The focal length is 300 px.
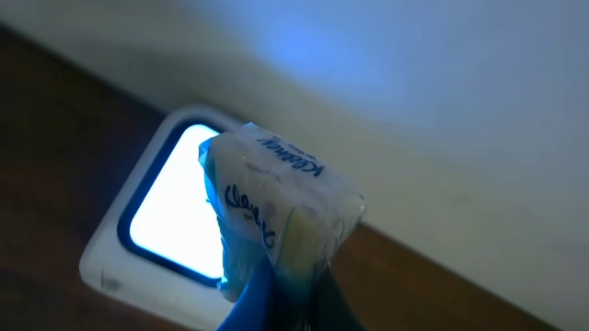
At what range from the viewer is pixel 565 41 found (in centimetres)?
12.8

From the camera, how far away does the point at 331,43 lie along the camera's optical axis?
6.54 inches

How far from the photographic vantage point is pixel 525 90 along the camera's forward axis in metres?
0.150

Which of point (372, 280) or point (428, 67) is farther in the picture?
point (372, 280)

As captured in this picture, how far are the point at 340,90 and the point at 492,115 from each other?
87 millimetres

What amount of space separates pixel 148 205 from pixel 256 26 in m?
0.121

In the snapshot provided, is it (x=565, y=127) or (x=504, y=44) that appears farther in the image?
(x=565, y=127)

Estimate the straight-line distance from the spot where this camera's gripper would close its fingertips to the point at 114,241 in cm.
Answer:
12.1

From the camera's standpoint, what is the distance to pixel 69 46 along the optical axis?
237mm

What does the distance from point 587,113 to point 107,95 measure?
0.331m

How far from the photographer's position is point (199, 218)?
17.9cm

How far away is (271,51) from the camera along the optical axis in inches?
7.17

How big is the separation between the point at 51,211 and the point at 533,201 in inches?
13.40

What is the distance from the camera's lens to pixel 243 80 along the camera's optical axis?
207mm

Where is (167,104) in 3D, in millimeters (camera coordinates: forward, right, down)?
(255, -106, -52)

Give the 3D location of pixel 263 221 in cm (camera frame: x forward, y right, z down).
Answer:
(7.9, -0.7, 1.5)

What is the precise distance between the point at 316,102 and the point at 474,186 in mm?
129

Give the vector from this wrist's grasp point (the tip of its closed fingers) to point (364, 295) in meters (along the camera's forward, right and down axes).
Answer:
(0.186, 0.069, 0.089)

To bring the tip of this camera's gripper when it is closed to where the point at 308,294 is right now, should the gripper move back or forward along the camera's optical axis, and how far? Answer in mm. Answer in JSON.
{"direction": "back", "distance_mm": 20}

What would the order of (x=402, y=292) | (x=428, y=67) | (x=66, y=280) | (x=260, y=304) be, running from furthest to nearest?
(x=402, y=292)
(x=66, y=280)
(x=428, y=67)
(x=260, y=304)

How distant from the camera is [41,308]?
0.189m

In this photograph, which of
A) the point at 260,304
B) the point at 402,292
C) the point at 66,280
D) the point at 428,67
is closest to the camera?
the point at 260,304

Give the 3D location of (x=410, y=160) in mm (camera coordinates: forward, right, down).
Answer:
(216, 86, -3)

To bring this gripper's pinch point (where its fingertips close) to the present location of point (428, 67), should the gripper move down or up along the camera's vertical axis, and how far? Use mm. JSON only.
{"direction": "up", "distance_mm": 86}

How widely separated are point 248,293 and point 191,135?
13.6 cm

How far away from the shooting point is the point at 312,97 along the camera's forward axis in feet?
0.654
